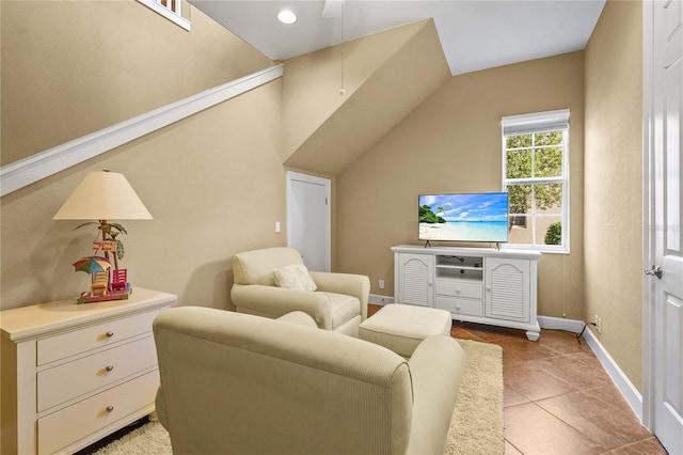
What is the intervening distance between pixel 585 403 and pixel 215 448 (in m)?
2.35

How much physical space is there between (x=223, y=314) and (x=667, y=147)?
2324 millimetres

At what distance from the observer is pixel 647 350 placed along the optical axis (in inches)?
70.7

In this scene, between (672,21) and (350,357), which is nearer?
(350,357)

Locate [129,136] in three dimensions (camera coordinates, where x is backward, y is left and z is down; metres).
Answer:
(-2.12, 1.46, -0.63)

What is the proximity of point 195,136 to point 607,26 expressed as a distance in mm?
3541

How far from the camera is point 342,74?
3.20 metres

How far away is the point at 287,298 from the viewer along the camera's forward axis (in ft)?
7.84

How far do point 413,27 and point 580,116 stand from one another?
2.07 metres

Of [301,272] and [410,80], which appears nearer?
[301,272]

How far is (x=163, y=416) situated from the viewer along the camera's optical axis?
1.15 meters

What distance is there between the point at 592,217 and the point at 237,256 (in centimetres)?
336

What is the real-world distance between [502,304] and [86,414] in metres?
3.39

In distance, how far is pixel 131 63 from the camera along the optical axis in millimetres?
2268

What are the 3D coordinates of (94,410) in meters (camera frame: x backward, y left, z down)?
(-1.55, 1.25, 0.93)

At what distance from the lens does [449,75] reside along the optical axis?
3.90m

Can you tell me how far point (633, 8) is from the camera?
6.61ft

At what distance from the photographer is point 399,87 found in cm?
352

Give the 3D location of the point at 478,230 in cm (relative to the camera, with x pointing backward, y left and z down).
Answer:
(-353, -158, 3)

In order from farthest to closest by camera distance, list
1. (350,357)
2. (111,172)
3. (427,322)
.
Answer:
(427,322), (111,172), (350,357)

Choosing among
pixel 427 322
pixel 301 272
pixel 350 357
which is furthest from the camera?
pixel 301 272

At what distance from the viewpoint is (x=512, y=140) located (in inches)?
146

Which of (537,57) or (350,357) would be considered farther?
(537,57)
